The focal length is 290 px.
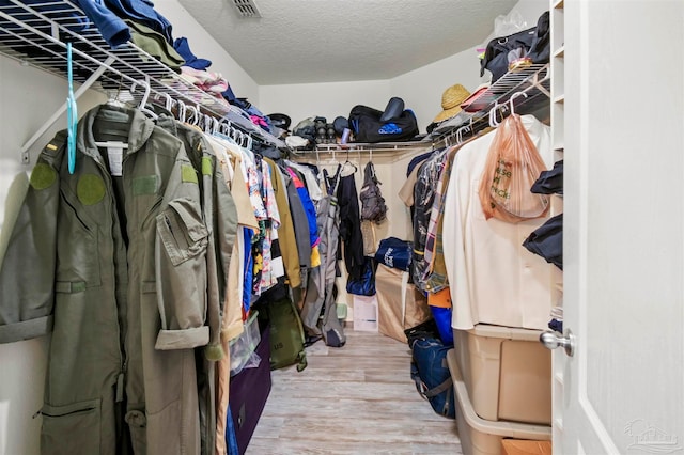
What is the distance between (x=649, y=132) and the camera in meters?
0.41

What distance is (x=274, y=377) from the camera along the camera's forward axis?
210cm

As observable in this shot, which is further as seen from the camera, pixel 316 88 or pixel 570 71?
pixel 316 88

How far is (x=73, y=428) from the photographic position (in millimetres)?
843

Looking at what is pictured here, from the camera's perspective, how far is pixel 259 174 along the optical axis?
4.89ft

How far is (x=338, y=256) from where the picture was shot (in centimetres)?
277

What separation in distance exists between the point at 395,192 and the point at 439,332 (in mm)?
1450

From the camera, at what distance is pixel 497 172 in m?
1.17

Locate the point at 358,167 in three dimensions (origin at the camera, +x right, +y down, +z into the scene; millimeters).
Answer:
(173, -631, 2986)

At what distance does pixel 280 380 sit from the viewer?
206 cm

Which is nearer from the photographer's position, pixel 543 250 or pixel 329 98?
pixel 543 250

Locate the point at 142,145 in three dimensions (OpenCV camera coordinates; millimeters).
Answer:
(-634, -260, 910)

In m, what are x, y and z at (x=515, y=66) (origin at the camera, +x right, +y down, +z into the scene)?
(0.66, -0.61, 1.08)

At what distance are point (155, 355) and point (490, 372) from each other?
50.9 inches

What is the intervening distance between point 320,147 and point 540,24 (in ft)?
6.68

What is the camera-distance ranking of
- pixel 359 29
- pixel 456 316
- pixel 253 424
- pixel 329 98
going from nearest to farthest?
pixel 456 316 < pixel 253 424 < pixel 359 29 < pixel 329 98

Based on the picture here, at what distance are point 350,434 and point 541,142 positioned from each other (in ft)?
5.68

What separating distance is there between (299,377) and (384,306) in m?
1.00

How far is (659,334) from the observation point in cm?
39

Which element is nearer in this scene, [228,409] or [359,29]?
[228,409]

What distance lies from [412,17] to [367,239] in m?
1.81

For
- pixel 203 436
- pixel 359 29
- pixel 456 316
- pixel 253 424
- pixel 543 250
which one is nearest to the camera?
pixel 543 250

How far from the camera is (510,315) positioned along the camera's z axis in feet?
3.97
